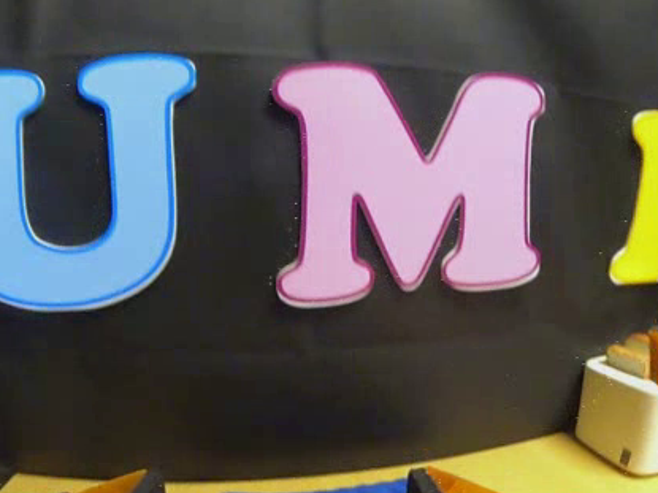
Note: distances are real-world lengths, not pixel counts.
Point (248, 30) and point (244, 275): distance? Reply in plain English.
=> Point (248, 30) and point (244, 275) sit about 320 millimetres from each other.
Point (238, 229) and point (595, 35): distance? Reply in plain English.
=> Point (238, 229) and point (595, 35) sit about 599 millimetres from each other.
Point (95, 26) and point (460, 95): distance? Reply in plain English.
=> Point (95, 26) and point (460, 95) sit about 446 millimetres from each other.
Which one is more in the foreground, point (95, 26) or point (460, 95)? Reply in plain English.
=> Of point (95, 26) and point (460, 95), the lower depth value goes to point (95, 26).
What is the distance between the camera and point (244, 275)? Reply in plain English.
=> The camera sees point (244, 275) at a depth of 578 millimetres.
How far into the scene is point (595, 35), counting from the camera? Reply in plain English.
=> In this image, the depth of point (595, 35) is roughly 622 millimetres.
